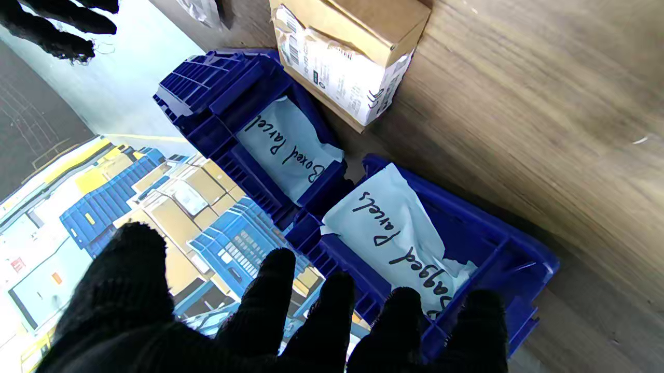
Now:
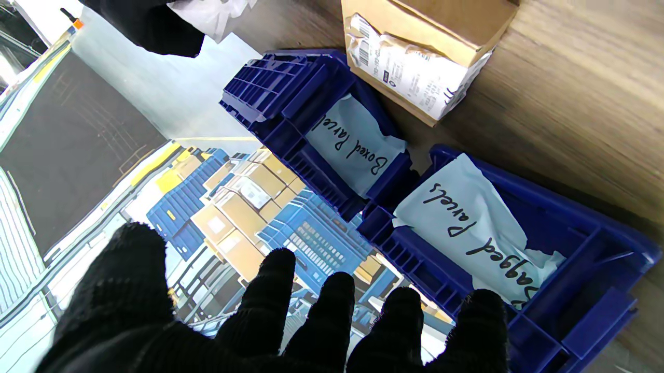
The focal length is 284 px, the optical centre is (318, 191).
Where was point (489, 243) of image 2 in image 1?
[411, 253]
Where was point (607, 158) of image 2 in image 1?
[513, 170]
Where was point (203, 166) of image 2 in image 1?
[134, 166]
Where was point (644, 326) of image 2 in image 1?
[552, 336]
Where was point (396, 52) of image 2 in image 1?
[320, 48]
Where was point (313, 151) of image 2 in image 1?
[245, 152]
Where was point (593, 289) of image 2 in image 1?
[502, 298]
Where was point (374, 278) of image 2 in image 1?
[311, 291]
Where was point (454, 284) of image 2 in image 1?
[375, 293]
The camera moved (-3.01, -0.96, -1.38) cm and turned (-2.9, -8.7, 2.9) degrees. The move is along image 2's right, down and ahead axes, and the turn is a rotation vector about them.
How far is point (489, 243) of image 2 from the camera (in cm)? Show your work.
Same point in image 1: (411, 253)
Lens distortion: small
Without the rotation = (411, 253) rotated by (2.9, 8.7, -2.9) degrees = (463, 235)
Shift in x = 463 - 489 = -26 px
Pixels from centre = 463 - 318 = 145 px
Depth = (focal length * move right - pixels from centre * move ahead) / shift = (284 * (-3.01) - 145 * (-1.38)) / (-26) = (-854.84 - (-200.1)) / (-26) = -654.74 / (-26) = 25.2 cm
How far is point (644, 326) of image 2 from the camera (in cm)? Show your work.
Same point in image 1: (552, 336)
Lens distortion: too large to triangulate
Depth by eye ~ 31.2 cm
